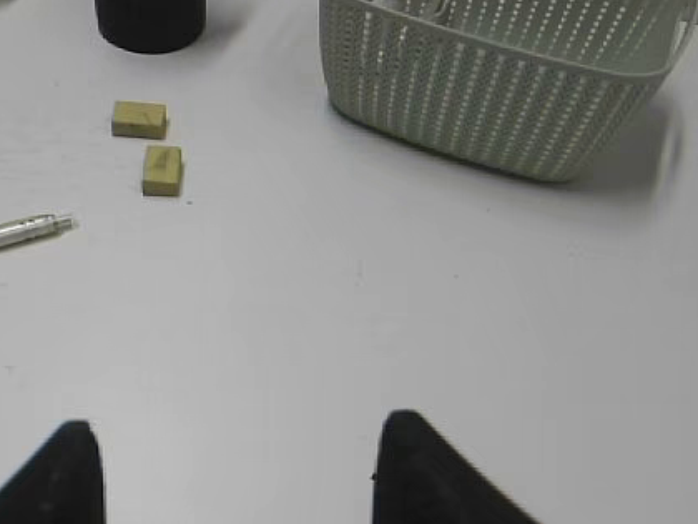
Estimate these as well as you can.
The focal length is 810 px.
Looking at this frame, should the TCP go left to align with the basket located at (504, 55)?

no

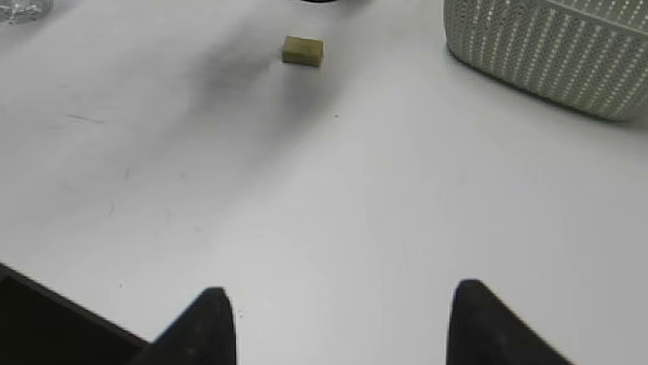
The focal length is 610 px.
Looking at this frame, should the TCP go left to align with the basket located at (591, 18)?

no

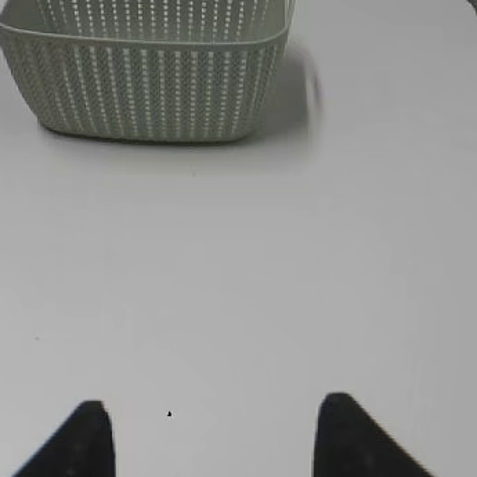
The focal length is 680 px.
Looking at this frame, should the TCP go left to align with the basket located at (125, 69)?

yes

